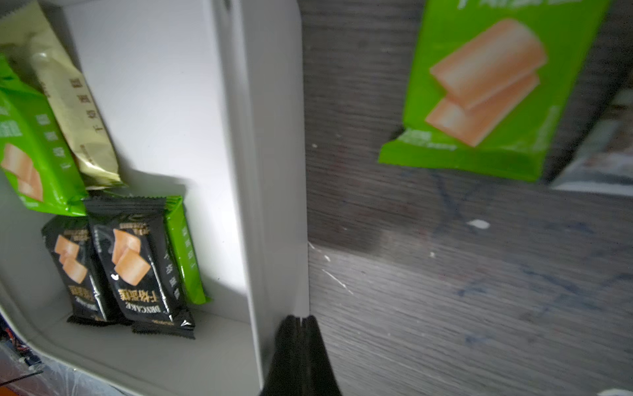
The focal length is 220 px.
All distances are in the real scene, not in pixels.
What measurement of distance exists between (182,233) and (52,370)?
393 mm

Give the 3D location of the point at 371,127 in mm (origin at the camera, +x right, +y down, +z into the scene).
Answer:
(23, -28, 95)

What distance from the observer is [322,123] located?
10.0 cm

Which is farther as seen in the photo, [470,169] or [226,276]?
[226,276]

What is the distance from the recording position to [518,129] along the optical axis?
72 millimetres

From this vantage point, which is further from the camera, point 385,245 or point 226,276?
point 226,276

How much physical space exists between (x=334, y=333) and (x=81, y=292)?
172 mm

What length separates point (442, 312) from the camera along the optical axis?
118 millimetres

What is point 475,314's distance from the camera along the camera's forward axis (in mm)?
113

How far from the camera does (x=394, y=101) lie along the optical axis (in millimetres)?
90

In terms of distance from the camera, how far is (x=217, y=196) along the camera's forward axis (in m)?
0.129

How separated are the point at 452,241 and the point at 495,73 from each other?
64mm

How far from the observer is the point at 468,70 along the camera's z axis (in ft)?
0.226

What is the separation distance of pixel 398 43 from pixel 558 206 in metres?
0.084

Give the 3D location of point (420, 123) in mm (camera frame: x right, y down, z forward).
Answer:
(35, -24, 77)

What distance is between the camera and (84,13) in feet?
0.354

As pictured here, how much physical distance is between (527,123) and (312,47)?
78 mm

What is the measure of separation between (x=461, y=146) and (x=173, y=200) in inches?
5.84

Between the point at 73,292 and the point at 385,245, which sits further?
the point at 73,292

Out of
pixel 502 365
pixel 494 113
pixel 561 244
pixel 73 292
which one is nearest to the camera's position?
pixel 494 113

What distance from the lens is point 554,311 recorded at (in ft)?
0.337

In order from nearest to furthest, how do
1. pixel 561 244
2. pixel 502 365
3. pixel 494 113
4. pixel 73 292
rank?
pixel 494 113 → pixel 561 244 → pixel 502 365 → pixel 73 292

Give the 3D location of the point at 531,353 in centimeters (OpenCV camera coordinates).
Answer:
(10.5, 7.1, 11.3)
